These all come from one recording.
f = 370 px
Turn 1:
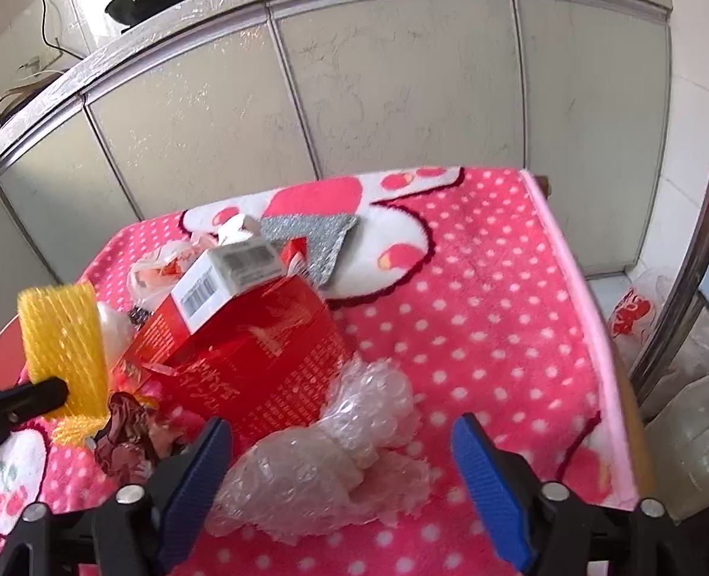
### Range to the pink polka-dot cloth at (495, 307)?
211mm

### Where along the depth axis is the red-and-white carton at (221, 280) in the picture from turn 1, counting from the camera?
134mm

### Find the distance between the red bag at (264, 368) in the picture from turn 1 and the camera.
152mm

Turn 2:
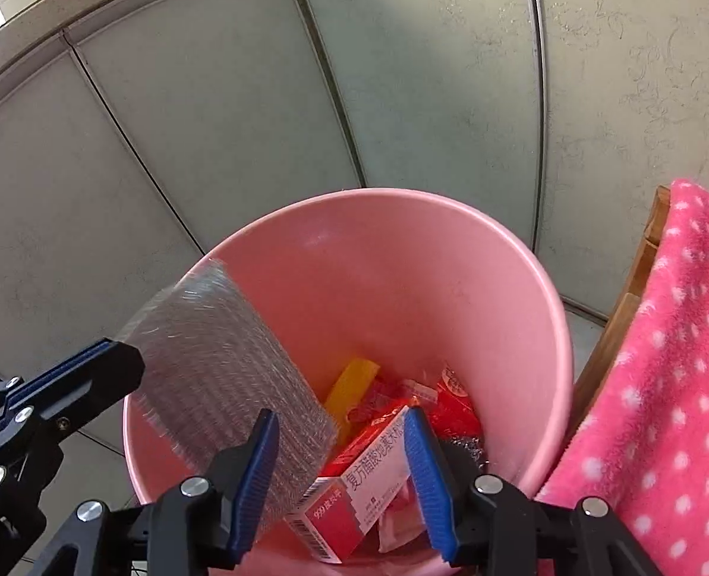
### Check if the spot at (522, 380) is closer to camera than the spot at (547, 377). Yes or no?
no

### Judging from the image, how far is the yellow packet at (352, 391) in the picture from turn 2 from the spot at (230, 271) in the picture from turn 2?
139mm

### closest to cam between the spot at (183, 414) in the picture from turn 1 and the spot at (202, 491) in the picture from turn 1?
the spot at (202, 491) in the picture from turn 1

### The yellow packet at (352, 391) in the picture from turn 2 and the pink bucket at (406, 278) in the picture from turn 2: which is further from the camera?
the yellow packet

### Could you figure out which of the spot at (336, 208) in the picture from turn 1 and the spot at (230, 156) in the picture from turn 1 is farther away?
the spot at (230, 156) in the picture from turn 1

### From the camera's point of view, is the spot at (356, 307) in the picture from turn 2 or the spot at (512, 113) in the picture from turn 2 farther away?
the spot at (512, 113) in the picture from turn 2

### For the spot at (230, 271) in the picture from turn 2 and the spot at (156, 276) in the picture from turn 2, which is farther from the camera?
the spot at (156, 276) in the picture from turn 2

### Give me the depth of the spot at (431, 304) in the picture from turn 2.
258mm

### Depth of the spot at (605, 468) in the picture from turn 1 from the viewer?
123mm

